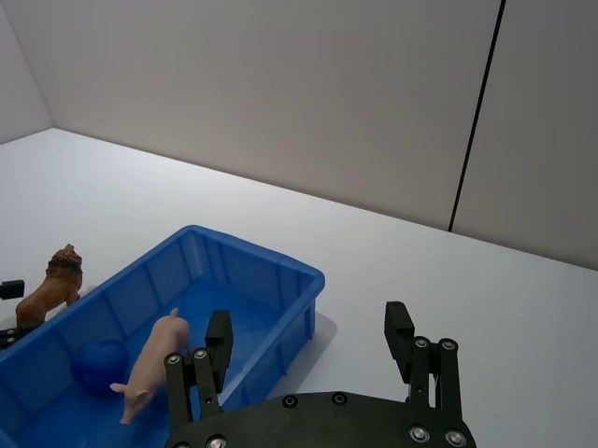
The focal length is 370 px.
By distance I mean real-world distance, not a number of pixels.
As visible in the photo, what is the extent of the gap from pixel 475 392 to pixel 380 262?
0.181m

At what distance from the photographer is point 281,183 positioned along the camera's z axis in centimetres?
62.8

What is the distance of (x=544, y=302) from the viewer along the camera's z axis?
0.391 meters

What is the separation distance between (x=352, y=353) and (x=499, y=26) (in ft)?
1.177

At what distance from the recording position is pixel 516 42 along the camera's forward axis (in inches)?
14.40

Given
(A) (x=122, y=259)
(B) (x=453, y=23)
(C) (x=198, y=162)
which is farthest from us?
(C) (x=198, y=162)

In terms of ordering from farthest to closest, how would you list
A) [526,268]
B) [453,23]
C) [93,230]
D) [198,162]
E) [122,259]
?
[198,162] > [93,230] > [122,259] > [526,268] > [453,23]

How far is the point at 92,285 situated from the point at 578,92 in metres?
0.580

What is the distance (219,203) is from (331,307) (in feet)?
0.916

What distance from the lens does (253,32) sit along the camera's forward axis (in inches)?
20.21

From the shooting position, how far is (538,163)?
1.346 feet

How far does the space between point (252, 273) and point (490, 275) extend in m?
0.276

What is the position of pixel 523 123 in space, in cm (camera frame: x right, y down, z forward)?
(24.7, -11.0, 39.8)

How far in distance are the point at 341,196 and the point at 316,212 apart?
0.053 m

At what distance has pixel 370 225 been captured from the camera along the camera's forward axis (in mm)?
522

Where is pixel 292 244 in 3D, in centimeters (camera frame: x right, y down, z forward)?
(-0.6, 2.6, 49.6)

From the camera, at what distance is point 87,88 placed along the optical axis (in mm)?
779

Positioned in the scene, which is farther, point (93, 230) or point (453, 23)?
point (93, 230)

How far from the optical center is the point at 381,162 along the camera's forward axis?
0.513 m

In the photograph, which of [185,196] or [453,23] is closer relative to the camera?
[453,23]

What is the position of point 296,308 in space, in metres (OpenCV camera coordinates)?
(0.000, 0.070, 0.307)

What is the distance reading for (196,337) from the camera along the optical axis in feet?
1.217
